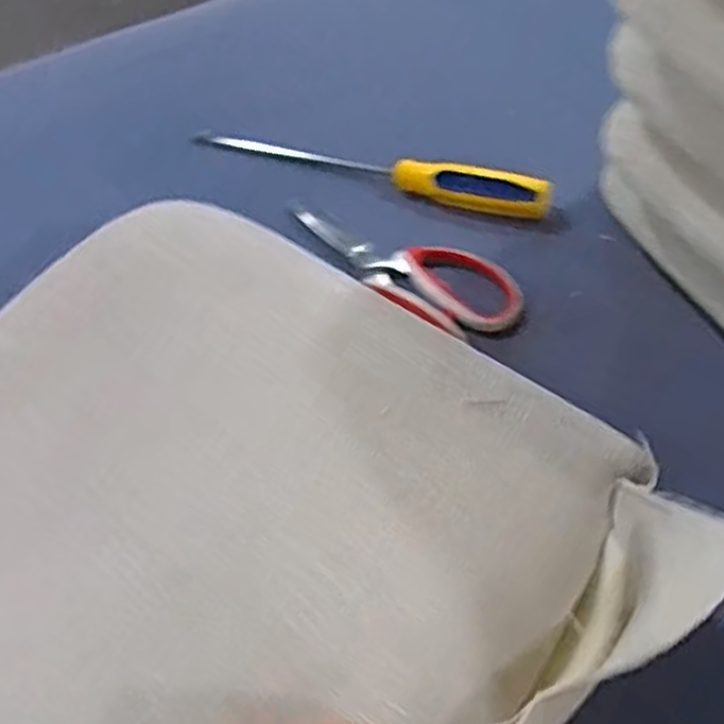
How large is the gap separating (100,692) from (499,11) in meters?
0.641

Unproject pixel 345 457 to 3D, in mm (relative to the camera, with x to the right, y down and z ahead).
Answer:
(-8, 47, 413)

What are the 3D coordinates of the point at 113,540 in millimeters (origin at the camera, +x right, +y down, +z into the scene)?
(-123, 88, 418)

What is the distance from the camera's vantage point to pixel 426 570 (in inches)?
15.15

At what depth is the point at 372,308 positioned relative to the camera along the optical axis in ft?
1.492

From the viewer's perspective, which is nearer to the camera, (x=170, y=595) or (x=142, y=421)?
(x=170, y=595)

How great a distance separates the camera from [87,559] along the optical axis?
41.6cm

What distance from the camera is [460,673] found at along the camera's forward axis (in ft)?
1.205

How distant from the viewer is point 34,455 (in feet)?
1.468

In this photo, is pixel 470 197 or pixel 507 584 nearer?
pixel 507 584

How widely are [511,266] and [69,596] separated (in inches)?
13.38

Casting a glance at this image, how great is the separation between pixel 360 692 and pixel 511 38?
597mm

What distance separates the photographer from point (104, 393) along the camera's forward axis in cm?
45.8

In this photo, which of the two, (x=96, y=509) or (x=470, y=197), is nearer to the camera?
(x=96, y=509)

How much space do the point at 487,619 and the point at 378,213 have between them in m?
0.332

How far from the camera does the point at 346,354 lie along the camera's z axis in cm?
44.4

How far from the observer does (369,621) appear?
37.8 centimetres

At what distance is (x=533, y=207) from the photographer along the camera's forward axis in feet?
1.891

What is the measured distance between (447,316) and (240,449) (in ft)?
0.582

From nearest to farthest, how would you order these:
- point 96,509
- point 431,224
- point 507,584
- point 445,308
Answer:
point 507,584
point 96,509
point 445,308
point 431,224

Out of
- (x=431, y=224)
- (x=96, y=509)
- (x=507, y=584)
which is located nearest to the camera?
(x=507, y=584)

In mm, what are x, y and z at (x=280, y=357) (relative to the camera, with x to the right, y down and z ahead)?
(-44, -3, 453)

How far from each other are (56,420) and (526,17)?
552 millimetres
